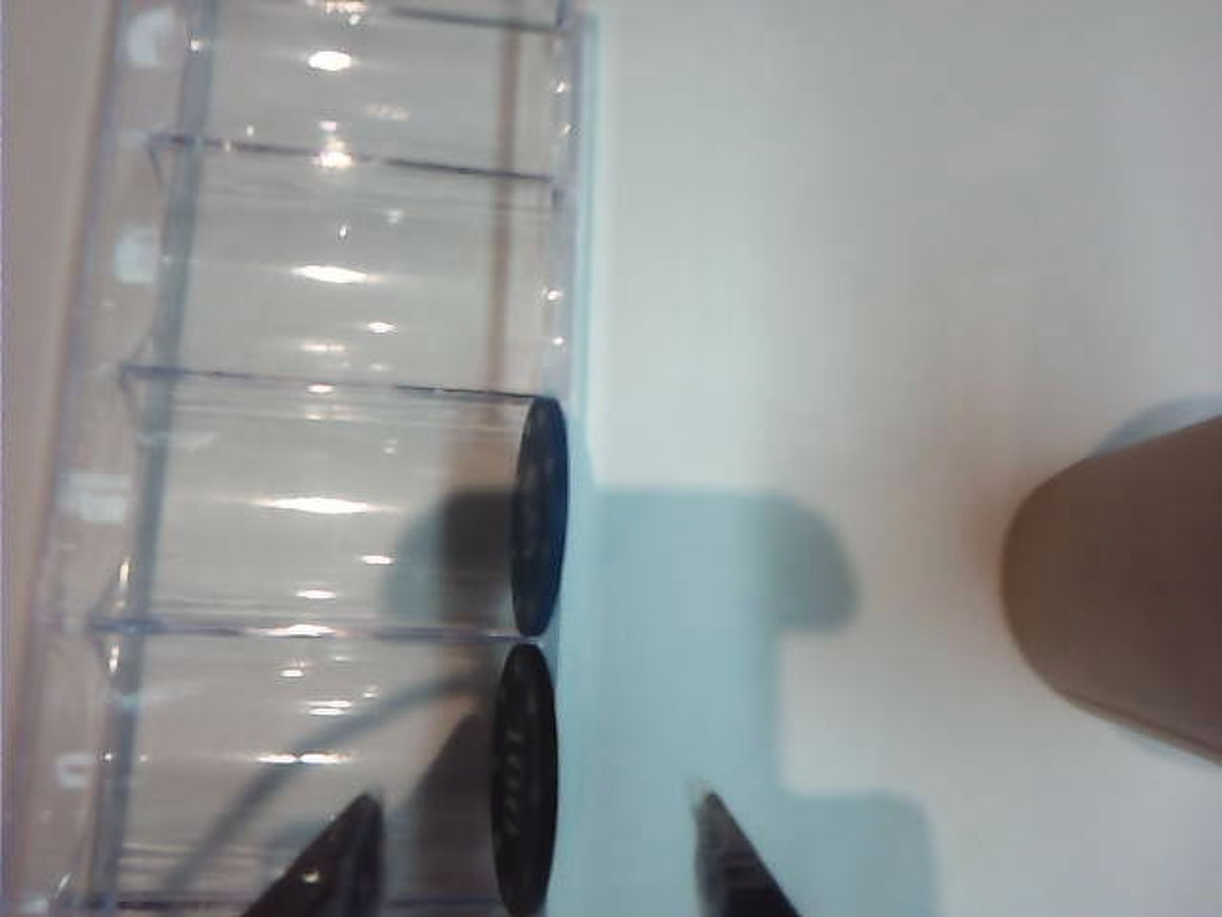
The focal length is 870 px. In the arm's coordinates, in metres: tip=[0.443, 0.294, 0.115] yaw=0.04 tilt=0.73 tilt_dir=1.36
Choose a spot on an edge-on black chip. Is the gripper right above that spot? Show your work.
Edge-on black chip: at (522, 765)
Where the gripper would land: (517, 746)
Error right in the image ~ 0.001 m
Error up in the image ~ -0.003 m
Image right, in the arm's axes = (cos(yaw), sin(yaw)) = (cos(0.04), sin(0.04)) = (0.999, 0.040)
Image up, in the arm's axes = (-sin(yaw), cos(yaw)) = (-0.040, 0.999)
Move = error right * image right + error up * image up = 0.001 * (0.999, 0.040) + (-0.003) * (-0.040, 0.999) = (0.001, -0.003) m
Goal = tip + move = (0.443, 0.294) + (0.001, -0.003) = (0.444, 0.291) m
Distance to move = sqrt(0.001**2 + (-0.003)**2) = 0.003 m
Lined up (within 0.02 m)? 0.003 < 0.02, so yes
